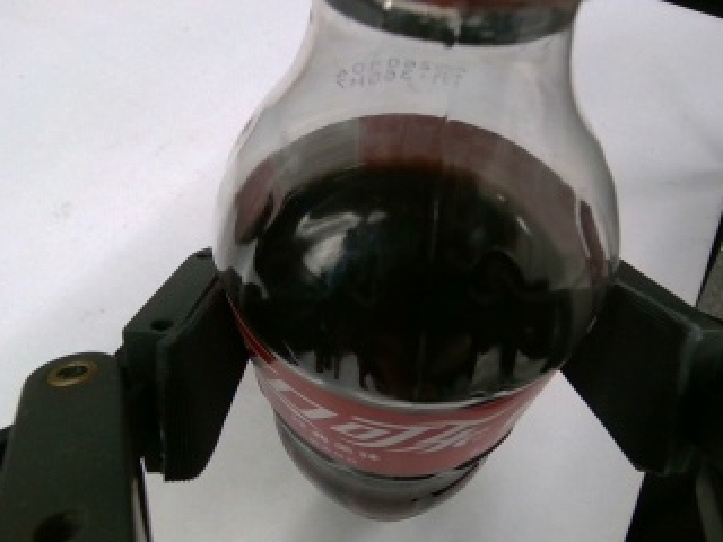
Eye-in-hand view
Q: How long would a straight line from pixel (276, 147) to the bottle at (416, 296) be?
A: approximately 0.030m
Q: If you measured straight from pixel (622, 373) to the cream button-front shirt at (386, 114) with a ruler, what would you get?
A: cream button-front shirt not visible
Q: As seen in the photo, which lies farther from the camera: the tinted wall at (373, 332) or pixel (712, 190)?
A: not in frame
